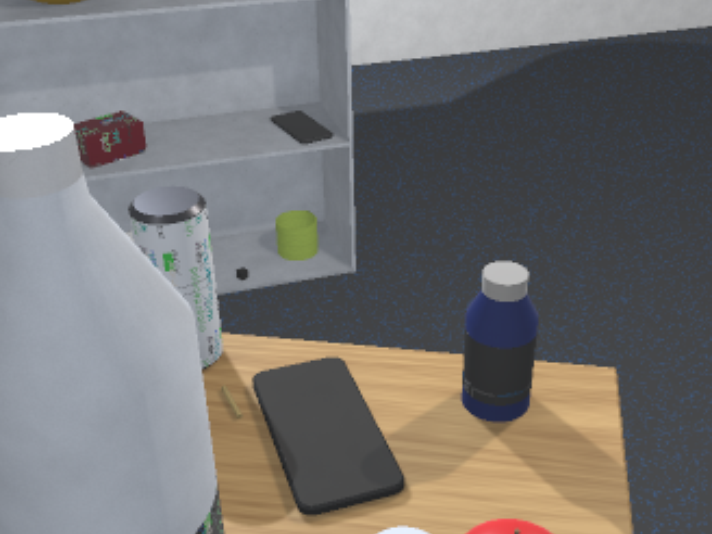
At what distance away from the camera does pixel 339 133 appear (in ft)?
6.088

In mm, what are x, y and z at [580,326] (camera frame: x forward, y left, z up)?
(1780, -441, -117)

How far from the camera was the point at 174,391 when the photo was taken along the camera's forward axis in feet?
1.030

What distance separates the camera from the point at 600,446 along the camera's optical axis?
0.609 meters

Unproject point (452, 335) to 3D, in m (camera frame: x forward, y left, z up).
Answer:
(1.763, -0.188, -0.133)

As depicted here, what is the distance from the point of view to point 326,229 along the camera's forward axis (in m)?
2.124

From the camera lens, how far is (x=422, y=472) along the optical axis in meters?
0.591

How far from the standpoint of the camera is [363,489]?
0.568 metres

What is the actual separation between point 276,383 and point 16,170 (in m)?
0.404

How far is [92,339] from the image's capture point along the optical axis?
292 millimetres

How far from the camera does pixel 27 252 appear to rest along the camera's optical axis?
0.938 feet

